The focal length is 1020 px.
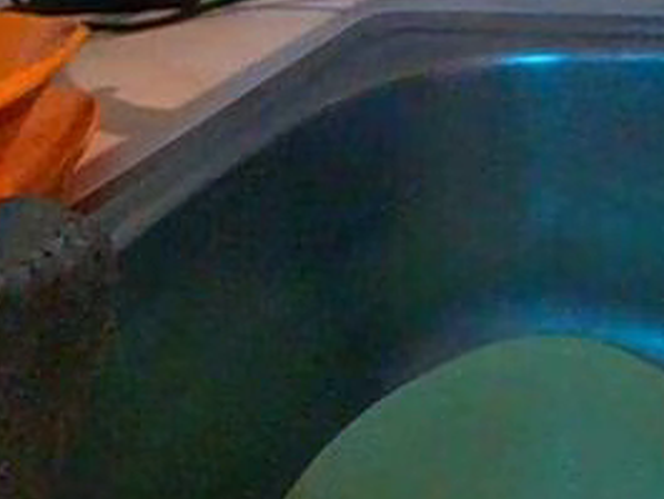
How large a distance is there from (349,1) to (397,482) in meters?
0.288

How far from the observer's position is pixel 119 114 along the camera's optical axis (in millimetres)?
503

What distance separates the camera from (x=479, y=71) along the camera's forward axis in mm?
487

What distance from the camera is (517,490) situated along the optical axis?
449 mm

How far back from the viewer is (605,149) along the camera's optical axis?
48.2cm

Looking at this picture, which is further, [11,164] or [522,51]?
[522,51]

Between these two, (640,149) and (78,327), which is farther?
(640,149)

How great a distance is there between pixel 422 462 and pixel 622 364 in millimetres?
114

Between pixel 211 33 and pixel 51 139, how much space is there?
0.196 metres

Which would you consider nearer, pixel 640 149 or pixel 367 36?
pixel 640 149

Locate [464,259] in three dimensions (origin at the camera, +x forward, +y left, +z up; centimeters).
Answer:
(51.9, -7.0, -0.5)

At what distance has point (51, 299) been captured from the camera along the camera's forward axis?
86mm

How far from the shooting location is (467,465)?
46.8cm

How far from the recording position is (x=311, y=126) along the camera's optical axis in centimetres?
47.0

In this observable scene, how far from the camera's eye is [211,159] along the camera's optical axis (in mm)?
441

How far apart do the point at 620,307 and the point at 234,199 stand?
211 millimetres

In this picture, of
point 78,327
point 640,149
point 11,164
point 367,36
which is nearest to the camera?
point 78,327

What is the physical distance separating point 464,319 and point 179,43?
23.2 cm

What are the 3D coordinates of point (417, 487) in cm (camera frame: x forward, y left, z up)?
(46.3, -4.0, -10.7)

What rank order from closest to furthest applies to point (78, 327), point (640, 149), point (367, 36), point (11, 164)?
point (78, 327) < point (11, 164) < point (640, 149) < point (367, 36)

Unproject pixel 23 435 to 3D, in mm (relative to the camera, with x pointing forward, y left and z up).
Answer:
(82, 24, -15)

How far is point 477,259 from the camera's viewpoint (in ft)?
1.706

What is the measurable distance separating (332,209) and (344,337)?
0.213 ft
